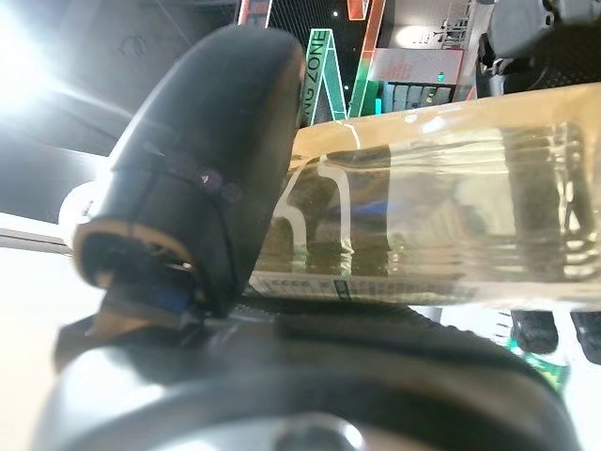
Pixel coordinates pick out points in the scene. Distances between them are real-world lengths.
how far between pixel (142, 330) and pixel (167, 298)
7 mm

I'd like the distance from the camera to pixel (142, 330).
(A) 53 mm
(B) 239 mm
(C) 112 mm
A

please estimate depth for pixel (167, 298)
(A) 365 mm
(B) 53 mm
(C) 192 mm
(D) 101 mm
B

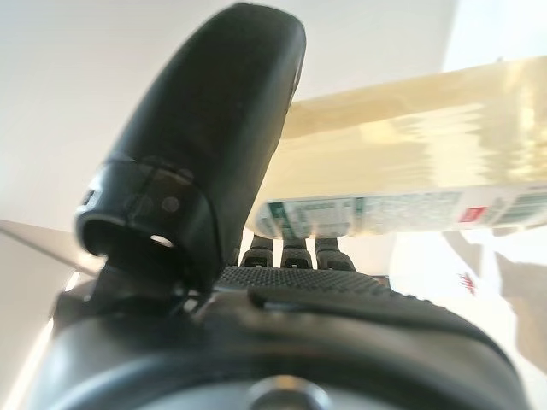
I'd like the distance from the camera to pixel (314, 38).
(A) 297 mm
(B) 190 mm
B

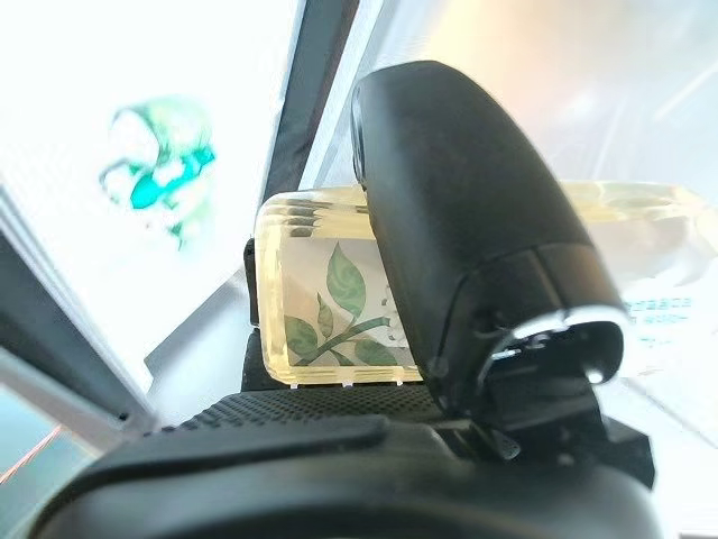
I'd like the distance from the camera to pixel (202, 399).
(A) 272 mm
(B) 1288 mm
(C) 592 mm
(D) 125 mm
C

